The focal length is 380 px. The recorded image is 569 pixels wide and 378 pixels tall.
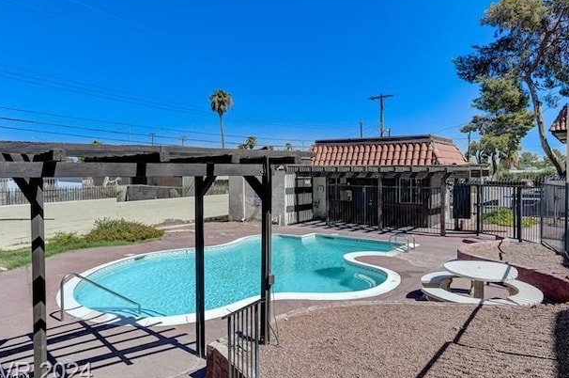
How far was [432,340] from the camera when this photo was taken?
509 centimetres

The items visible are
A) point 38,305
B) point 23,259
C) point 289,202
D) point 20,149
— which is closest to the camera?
point 38,305

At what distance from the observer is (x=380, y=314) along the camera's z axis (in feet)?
20.3

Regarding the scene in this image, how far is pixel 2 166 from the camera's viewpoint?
10.1 ft

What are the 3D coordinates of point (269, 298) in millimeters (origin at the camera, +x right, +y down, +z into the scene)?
(-215, 1514, 5309)

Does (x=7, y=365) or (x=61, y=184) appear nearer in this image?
(x=7, y=365)

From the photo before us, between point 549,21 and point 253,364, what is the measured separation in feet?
71.1

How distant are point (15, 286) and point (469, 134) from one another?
168 feet

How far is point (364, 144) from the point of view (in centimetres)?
1937

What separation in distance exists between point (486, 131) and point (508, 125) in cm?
350

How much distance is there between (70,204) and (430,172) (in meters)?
14.5

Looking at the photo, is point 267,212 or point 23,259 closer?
point 267,212

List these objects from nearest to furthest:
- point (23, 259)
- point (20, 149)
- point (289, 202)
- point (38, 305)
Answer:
1. point (38, 305)
2. point (20, 149)
3. point (23, 259)
4. point (289, 202)

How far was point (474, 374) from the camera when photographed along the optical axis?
13.3 feet

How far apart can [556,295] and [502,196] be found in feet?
40.3

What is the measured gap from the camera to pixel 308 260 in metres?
13.6

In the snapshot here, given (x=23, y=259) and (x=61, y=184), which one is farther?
(x=61, y=184)

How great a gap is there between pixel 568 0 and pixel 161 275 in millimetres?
20522

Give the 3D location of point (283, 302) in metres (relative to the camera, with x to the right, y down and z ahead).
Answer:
(-0.03, 2.37, 8.02)

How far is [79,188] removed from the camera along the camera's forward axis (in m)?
16.0

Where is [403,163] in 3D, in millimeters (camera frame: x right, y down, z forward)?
(5393, -1174, 17491)

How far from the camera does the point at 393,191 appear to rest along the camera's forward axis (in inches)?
738

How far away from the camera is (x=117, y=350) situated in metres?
5.60
